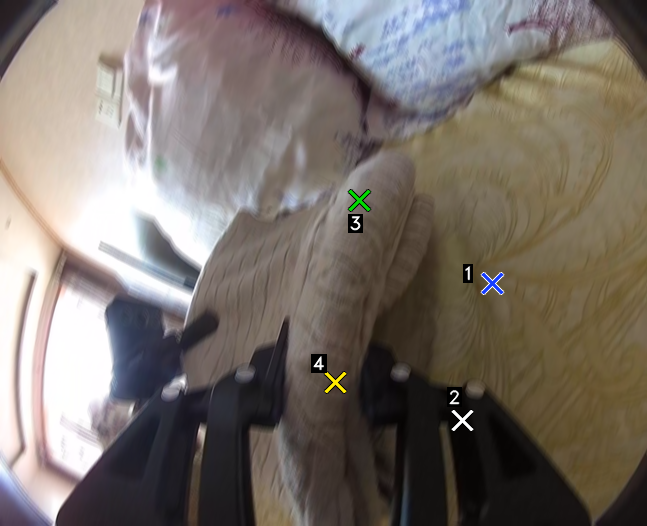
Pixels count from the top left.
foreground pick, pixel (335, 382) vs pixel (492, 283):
pixel (335, 382)
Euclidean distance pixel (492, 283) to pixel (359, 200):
76mm
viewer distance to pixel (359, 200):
98mm
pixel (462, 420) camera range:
55mm
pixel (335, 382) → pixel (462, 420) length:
43mm
